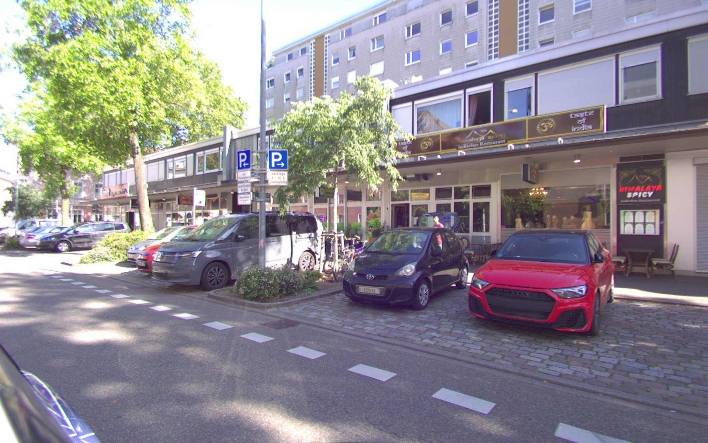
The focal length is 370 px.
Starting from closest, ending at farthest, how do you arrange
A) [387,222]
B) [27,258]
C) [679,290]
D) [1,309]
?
[1,309], [679,290], [387,222], [27,258]

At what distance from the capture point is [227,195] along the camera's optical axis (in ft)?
78.9

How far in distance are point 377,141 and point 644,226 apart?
8.08 metres

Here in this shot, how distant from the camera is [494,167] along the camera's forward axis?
43.9 feet

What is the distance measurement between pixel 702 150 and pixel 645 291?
510cm

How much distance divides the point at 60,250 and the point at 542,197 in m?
25.4

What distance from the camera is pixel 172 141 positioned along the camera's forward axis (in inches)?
2051

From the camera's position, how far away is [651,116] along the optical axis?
10.7 meters

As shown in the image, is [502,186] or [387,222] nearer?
[502,186]

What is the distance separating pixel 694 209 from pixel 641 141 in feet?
8.63

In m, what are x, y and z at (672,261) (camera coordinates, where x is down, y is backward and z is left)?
(1.03, -9.39, -8.26)

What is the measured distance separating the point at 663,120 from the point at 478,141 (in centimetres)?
496

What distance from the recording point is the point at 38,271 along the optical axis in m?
13.1

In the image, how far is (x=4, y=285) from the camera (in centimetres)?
968

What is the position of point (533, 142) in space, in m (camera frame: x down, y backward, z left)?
(-2.57, -12.56, -6.33)

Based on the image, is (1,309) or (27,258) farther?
(27,258)

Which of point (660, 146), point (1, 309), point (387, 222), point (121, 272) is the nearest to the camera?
point (1, 309)

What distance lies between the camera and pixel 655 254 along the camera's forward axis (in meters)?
10.4

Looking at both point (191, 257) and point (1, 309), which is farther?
point (191, 257)

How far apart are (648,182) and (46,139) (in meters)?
30.7

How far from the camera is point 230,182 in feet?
78.7

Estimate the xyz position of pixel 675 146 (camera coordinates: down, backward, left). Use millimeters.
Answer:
(-1957, -10089, -8962)

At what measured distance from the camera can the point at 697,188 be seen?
9.99 m
